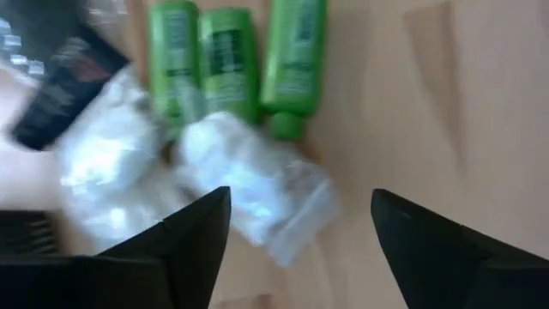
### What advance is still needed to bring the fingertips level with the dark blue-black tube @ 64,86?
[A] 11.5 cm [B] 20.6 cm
A

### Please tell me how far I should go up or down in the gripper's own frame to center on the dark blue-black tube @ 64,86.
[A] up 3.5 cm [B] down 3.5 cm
A

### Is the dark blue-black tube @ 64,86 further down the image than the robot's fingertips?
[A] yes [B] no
B

